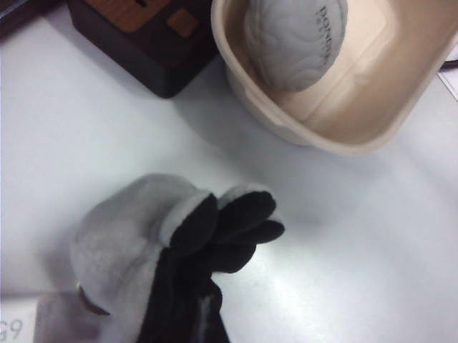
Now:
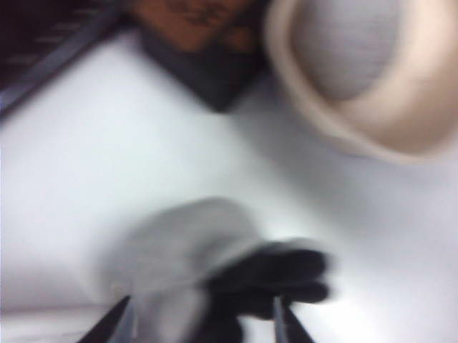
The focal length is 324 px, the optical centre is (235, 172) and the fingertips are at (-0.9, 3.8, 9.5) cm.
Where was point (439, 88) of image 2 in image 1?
[373, 83]
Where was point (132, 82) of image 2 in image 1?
[66, 63]
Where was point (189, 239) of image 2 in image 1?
[136, 216]
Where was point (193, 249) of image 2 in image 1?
[141, 225]
